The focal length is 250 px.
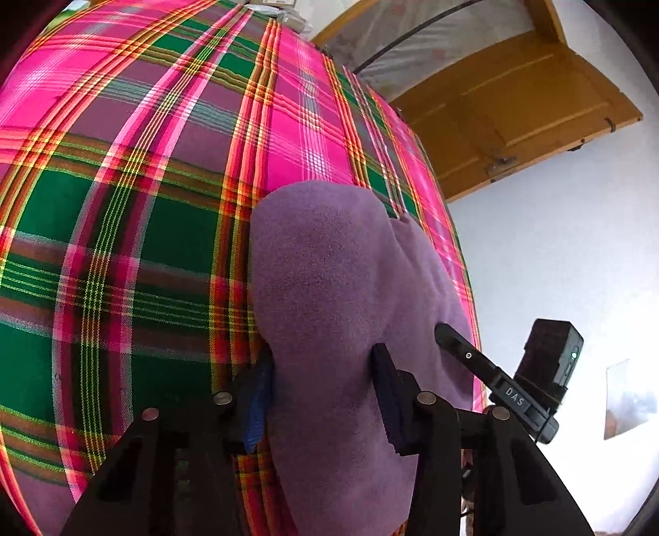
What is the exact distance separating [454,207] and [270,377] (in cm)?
149.5

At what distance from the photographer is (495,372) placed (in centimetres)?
16.3

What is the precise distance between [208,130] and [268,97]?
0.302 ft

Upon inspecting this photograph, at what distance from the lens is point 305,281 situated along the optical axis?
111 millimetres

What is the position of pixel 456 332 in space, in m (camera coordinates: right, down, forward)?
(0.114, 0.044, 0.203)

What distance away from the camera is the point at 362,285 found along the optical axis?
121 mm

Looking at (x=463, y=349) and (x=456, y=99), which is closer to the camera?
(x=463, y=349)

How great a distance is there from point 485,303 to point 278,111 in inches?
51.08

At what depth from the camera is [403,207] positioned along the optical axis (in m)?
0.30

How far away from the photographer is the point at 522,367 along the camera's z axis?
0.711 feet

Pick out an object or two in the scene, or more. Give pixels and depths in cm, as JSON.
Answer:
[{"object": "pink-and-green plaid bedspread", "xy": [136, 215], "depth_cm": 9.0}, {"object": "purple fleece garment", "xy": [330, 297], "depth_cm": 11.1}]

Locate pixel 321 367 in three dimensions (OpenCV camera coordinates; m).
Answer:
(-0.003, 0.036, 0.103)

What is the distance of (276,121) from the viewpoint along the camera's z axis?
181 mm

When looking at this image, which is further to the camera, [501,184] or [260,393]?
[501,184]

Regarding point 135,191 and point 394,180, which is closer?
point 135,191

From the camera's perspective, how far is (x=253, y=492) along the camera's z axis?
3.40 inches

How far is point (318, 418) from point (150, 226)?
0.377ft

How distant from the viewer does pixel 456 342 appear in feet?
0.65
